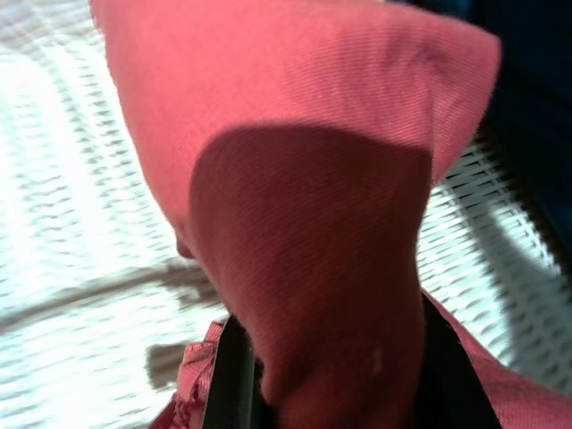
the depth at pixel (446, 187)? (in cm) 15.4 cm.
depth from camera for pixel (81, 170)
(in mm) 144 mm.
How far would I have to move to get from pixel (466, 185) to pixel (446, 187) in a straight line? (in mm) 10 mm.
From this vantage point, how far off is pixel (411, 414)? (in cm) 7.0 cm.
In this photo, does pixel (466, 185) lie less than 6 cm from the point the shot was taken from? No.
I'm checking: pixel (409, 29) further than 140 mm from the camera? No.
